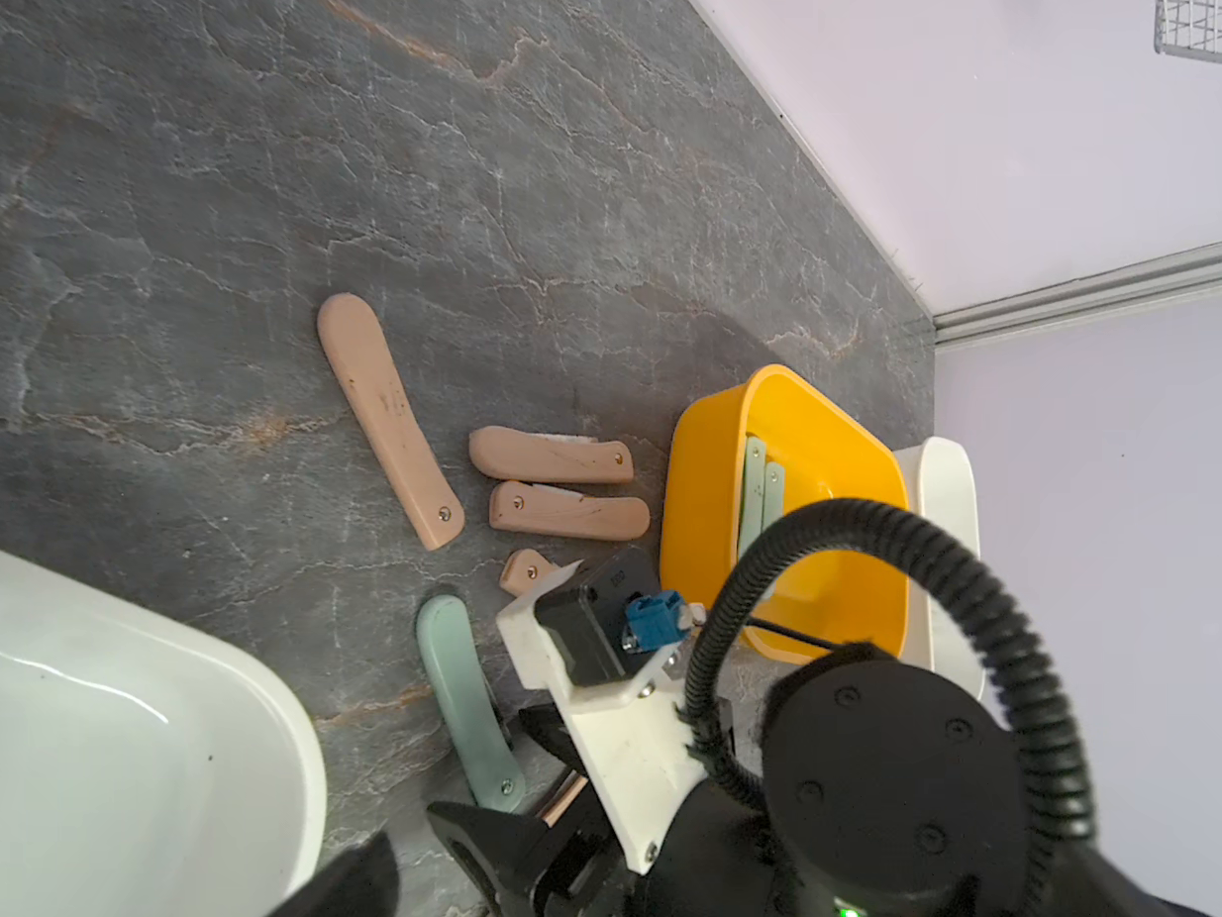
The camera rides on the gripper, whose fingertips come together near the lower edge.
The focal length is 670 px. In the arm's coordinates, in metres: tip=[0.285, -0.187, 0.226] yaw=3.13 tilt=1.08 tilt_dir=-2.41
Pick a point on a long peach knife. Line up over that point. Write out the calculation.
Long peach knife: at (345, 325)
Spot straight below the gripper: (188, 747)
Error right in the image ~ 0.031 m
Error up in the image ~ 0.142 m
Image right, in the arm's axes = (cos(yaw), sin(yaw)) = (cos(3.13), sin(3.13)) = (-1.000, 0.012)
Image up, in the arm's axes = (-sin(yaw), cos(yaw)) = (-0.012, -1.000)
Move = error right * image right + error up * image up = 0.031 * (-1.000, 0.012) + 0.142 * (-0.012, -1.000) = (-0.033, -0.142) m
Target = tip + move = (0.285, -0.187) + (-0.033, -0.142) = (0.252, -0.329) m
Distance to move = sqrt((-0.033)**2 + (-0.142)**2) = 0.146 m
Lined up before moving (within 0.02 m)? 0.146 >= 0.02, so no
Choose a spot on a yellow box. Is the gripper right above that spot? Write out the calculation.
Yellow box: at (840, 457)
Spot straight below the gripper: (188, 747)
Error right in the image ~ 0.385 m
Error up in the image ~ 0.156 m
Image right, in the arm's axes = (cos(yaw), sin(yaw)) = (cos(3.13), sin(3.13)) = (-1.000, 0.012)
Image up, in the arm's axes = (-sin(yaw), cos(yaw)) = (-0.012, -1.000)
Move = error right * image right + error up * image up = 0.385 * (-1.000, 0.012) + 0.156 * (-0.012, -1.000) = (-0.387, -0.151) m
Target = tip + move = (0.285, -0.187) + (-0.387, -0.151) = (-0.102, -0.338) m
Distance to move = sqrt((-0.387)**2 + (-0.151)**2) = 0.415 m
Lined up (within 0.02 m)? 0.415 >= 0.02, so no
